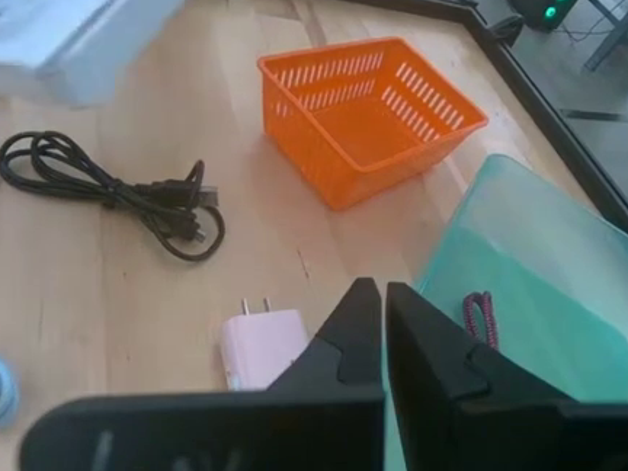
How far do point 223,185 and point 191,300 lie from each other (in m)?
0.089

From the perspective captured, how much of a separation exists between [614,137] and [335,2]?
8.734 ft

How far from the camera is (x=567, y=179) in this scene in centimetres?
45.8

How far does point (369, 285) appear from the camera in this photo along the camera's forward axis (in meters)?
0.101

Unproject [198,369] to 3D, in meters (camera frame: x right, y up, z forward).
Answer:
(-0.057, -0.067, 0.242)

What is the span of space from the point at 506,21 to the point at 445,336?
0.610 m

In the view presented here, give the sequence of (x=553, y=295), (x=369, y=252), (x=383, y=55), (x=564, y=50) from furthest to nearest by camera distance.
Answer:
(x=564, y=50) → (x=383, y=55) → (x=553, y=295) → (x=369, y=252)

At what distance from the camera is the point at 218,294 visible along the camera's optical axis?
27.0 centimetres

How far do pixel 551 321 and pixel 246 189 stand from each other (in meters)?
0.239

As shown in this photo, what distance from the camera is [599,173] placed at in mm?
445

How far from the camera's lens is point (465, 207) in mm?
352

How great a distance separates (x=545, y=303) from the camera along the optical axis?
34.5cm

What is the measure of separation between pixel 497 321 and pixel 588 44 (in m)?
3.679

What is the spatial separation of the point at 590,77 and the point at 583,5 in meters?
0.765

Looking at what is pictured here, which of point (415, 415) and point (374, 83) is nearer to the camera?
point (415, 415)

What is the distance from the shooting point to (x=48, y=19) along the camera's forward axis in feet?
0.604

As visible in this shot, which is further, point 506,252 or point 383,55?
point 383,55

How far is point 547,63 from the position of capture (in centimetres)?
286.3

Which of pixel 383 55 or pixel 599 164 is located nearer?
pixel 383 55

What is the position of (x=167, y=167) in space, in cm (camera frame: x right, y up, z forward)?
(-9.4, 4.4, 31.4)

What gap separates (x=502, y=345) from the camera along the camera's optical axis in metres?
0.309

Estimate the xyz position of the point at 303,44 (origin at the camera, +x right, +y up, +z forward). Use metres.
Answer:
(-0.010, 0.183, 0.454)

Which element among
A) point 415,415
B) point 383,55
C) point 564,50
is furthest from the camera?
point 564,50
